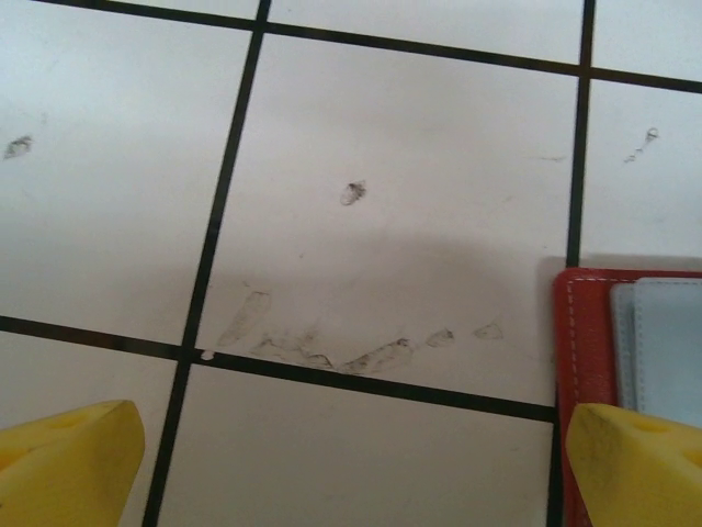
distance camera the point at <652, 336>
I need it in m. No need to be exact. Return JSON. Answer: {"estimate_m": 0.11}
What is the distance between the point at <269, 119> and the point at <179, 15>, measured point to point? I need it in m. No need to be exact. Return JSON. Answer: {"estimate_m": 0.05}
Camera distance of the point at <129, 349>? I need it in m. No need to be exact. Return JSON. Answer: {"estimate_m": 0.12}
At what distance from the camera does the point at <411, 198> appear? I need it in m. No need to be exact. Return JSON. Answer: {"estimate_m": 0.12}
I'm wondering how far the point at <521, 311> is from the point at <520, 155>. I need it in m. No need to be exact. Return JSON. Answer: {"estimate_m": 0.04}
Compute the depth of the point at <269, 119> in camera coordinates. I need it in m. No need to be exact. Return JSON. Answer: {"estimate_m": 0.13}
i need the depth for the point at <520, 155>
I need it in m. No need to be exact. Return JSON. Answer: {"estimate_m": 0.12}
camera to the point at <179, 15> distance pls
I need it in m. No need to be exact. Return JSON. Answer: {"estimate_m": 0.13}
